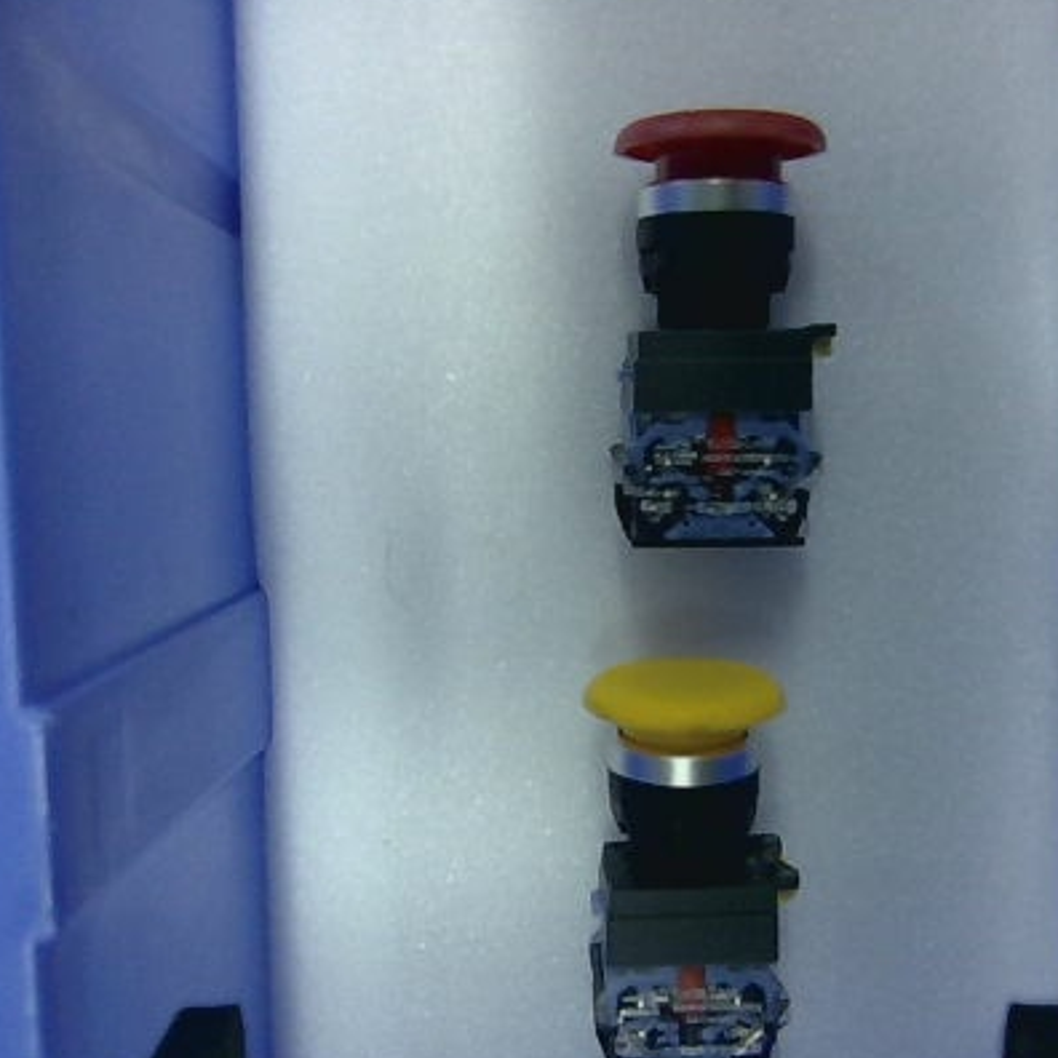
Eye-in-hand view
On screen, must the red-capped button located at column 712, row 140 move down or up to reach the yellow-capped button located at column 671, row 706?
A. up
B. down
B
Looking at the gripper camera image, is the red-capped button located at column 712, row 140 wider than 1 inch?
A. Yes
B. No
B
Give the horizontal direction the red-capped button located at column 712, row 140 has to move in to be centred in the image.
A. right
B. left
B
